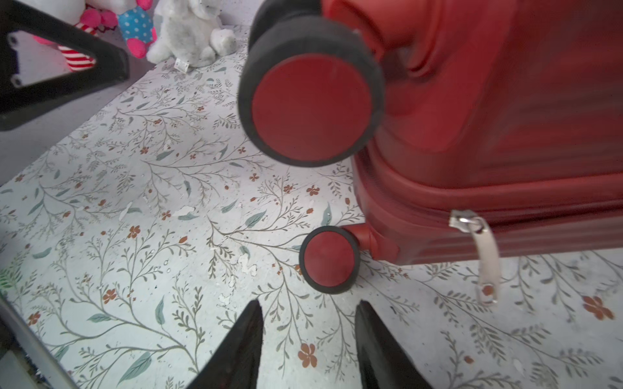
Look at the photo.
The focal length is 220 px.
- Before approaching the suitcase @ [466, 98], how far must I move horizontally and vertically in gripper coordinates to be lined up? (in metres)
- Move the gripper 0.054 m to the right and 0.081 m up.
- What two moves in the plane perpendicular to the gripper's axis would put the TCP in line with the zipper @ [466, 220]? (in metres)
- The in-plane displacement from the gripper axis to the zipper @ [466, 220] amounts to 0.082 m to the right and 0.024 m up.
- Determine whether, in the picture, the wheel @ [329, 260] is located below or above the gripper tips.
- The wheel @ [329, 260] appears above the gripper tips in the picture.
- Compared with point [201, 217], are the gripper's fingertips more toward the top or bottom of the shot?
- The gripper's fingertips are closer to the bottom edge than point [201, 217].
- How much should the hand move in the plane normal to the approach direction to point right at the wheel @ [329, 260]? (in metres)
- The alignment correction needed for the wheel @ [329, 260] in gripper coordinates is 0.018 m to the right and 0.049 m down.
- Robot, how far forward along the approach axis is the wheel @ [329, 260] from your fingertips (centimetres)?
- Approx. 8.5 cm.
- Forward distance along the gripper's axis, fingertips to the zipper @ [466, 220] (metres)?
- Still 0.035 m.
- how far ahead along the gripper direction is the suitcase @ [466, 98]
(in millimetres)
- 20 mm or so.
